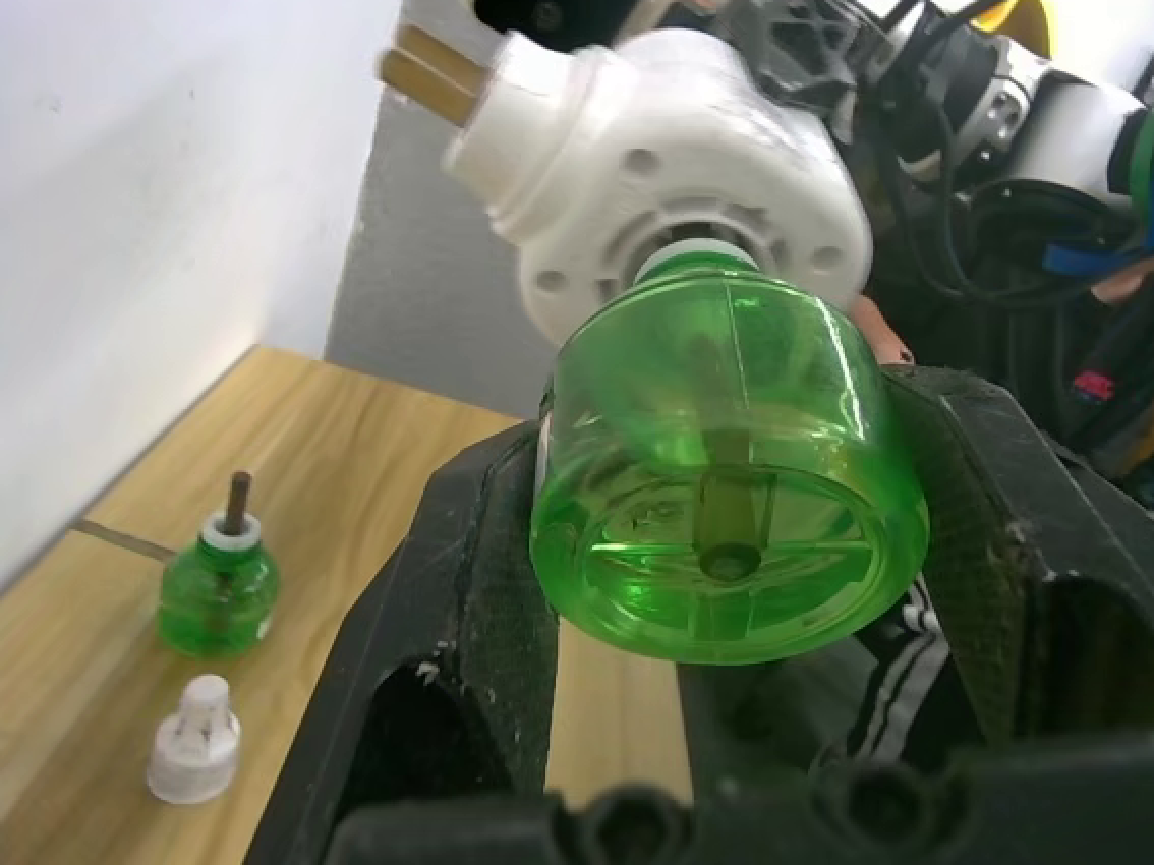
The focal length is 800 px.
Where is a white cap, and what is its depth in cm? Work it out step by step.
Location: (194, 739)
Edge pixels: (181, 804), (216, 676)
Size in pixels = √((216 − 181)² + (804 − 676)²) = 133 px
Actual size ≈ 4.8 cm
Distance = focal length × actual size ÷ size in pixels = 800 × 4.8 ÷ 133 = 28.9 cm
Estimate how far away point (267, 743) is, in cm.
31.4
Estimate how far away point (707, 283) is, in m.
0.096
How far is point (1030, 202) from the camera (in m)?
0.290
